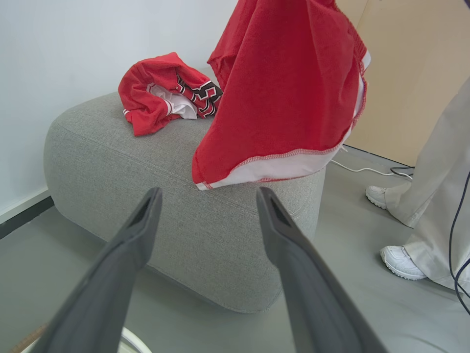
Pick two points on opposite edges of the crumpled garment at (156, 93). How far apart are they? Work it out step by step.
True size ≈ 16.3 cm
Edge pixels: (122, 104), (209, 78)
Size in pixels = √((209 − 122)² + (104 − 78)²) = 91 px
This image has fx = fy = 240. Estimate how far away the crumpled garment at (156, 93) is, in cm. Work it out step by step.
Distance from the camera = focal length × true size / size in pixels = 240 × 16.3 / 91 = 43.0 cm
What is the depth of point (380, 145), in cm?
132.3
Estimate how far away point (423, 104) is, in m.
1.140
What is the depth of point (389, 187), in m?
1.098
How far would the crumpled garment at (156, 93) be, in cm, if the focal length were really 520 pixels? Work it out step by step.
Distance from the camera = focal length × true size / size in pixels = 520 × 16.3 / 91 = 93.1 cm
